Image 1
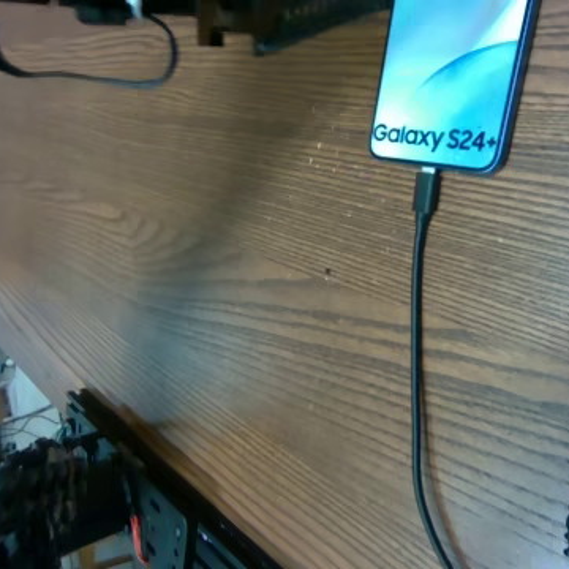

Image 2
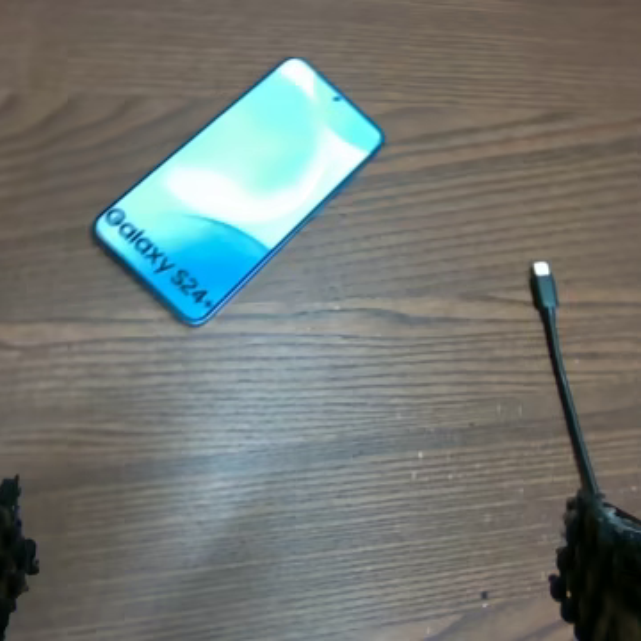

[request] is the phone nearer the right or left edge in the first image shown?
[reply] right
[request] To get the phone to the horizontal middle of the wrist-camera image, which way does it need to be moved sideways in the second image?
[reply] right
